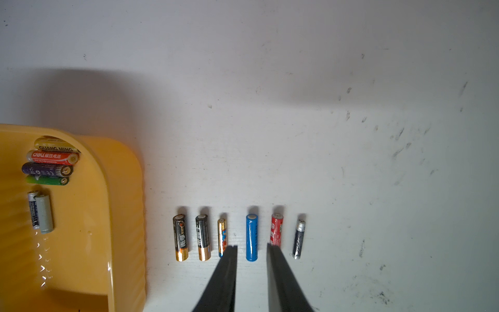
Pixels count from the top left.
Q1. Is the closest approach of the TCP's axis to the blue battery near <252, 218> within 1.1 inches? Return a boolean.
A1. False

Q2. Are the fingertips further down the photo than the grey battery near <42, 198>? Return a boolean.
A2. True

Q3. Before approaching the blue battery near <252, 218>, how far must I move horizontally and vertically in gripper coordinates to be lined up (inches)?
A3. right 0.1 / down 2.3

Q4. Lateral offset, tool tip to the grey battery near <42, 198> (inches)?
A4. left 9.5

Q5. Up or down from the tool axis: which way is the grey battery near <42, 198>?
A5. down

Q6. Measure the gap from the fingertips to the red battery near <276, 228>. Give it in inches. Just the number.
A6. 4.1

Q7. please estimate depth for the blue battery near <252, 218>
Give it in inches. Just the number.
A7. 7.7

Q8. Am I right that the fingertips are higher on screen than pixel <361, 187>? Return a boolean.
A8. False

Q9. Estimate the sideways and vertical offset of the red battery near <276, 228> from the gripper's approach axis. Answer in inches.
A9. right 1.2 / down 2.6

